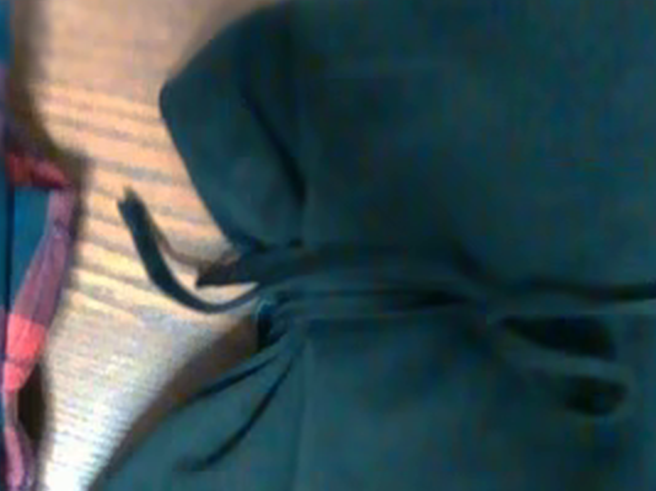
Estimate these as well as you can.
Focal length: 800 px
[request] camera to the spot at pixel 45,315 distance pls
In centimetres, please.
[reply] 25.9
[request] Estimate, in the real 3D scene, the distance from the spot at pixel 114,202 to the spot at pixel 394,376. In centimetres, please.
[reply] 12.4
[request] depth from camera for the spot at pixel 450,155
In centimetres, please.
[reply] 25.5
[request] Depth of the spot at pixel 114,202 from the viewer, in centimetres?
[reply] 29.1
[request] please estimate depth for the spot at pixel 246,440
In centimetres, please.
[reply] 24.4
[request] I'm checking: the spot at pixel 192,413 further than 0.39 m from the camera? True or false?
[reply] false
